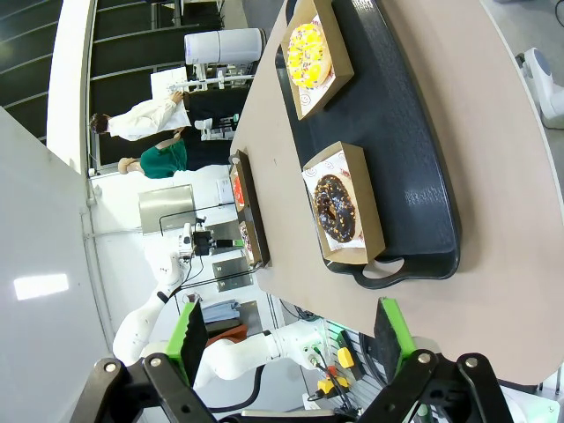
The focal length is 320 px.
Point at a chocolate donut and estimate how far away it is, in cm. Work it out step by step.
Position in the image: (336, 207)
Edges: (326, 176), (345, 242)
Span in pixels = √((345 − 326)² + (242 − 176)²) = 69 px
Real span ≈ 9.0 cm
Distance from the camera = focal length × real span / span in pixels = 320 × 9.0 / 69 = 41.7 cm
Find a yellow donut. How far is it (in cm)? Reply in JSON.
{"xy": [308, 63], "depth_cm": 38.3}
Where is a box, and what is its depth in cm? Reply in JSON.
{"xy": [330, 26], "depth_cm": 33.7}
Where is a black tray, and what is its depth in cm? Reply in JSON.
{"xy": [374, 114], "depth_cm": 33.7}
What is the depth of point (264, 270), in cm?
108.5
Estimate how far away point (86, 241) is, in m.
3.575
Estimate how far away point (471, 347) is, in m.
0.257
